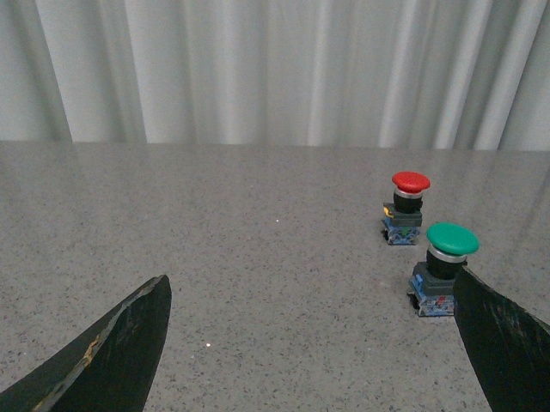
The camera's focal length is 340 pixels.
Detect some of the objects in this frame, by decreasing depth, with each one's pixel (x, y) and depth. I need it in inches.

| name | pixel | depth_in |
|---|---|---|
| red push button | [406, 181] | 14.0 |
| green push button | [453, 239] | 10.5 |

